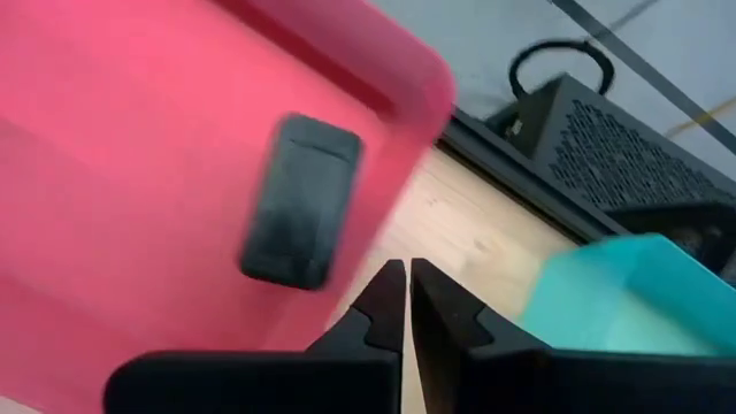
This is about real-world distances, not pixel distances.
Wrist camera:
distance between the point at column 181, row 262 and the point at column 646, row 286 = 28.8 cm.
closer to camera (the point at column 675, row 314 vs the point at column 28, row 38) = The point at column 28, row 38.
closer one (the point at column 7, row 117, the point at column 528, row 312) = The point at column 7, row 117.
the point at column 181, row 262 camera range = 19.0 cm.
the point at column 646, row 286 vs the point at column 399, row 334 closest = The point at column 399, row 334.
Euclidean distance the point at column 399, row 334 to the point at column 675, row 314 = 29.2 cm.
